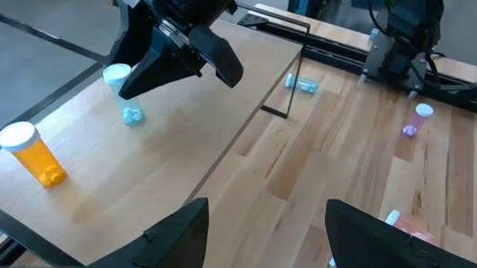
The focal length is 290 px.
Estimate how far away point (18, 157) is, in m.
0.235
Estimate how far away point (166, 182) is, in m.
0.275
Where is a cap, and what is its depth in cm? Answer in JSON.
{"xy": [117, 71], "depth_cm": 27.7}
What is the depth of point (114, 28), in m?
2.344
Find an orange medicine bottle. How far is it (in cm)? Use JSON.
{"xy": [20, 141], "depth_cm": 22.5}
